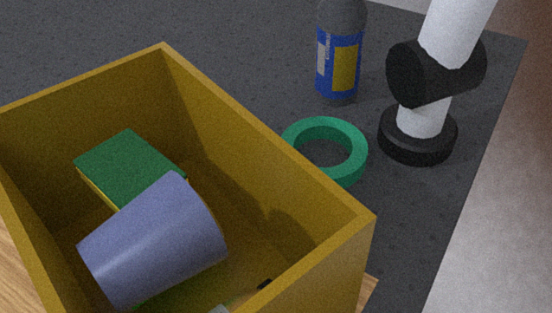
Report the depth value at the cup at (153, 243). approx. 315 millimetres
Tell me the distance from the viewpoint to the bottle at (340, 36). approx. 561 millimetres
So how far is the sponge at (123, 168) from the bottle at (340, 36)? approx. 318 millimetres
Depth reading at the sponge at (123, 168)? approx. 412 millimetres
Tell me how far into the scene the spot at (479, 303) sits, measured from the camera. approx. 1178 millimetres
Find the depth of the spot at (441, 152). approx. 537 millimetres
